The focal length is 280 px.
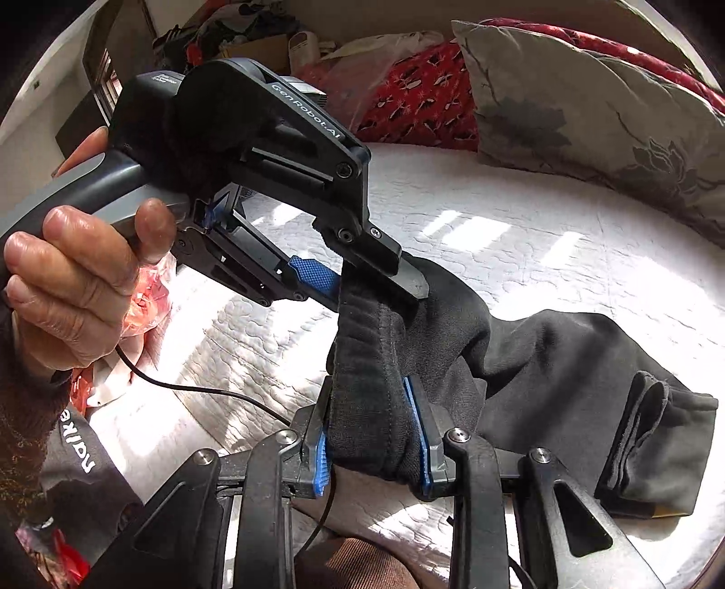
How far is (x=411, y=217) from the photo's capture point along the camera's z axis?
0.324 m

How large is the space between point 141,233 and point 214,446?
0.264 m

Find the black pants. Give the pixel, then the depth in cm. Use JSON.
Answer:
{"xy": [558, 358], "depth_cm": 16.2}

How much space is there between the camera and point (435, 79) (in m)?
0.403

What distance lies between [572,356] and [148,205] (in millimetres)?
247

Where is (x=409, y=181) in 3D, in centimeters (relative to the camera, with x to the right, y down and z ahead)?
(6.2, -19.3, 38.6)

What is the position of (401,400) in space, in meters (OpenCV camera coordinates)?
(0.012, 0.032, 0.096)

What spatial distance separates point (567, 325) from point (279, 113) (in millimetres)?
215

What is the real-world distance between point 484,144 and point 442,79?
17.9 cm

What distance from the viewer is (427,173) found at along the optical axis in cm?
39.4

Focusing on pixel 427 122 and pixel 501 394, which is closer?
pixel 501 394

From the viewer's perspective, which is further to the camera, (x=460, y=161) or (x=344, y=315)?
(x=460, y=161)

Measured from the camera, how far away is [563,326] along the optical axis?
0.554 ft

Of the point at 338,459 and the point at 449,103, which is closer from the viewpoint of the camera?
the point at 338,459

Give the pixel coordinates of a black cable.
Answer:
[204,390]

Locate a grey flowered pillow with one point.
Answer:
(589, 104)

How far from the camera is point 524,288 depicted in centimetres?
22.5

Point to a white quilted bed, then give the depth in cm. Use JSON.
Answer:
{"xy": [521, 227], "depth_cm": 27.4}

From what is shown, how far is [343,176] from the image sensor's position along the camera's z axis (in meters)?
0.093

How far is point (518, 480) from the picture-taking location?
6.3 cm

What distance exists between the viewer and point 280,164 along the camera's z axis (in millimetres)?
92
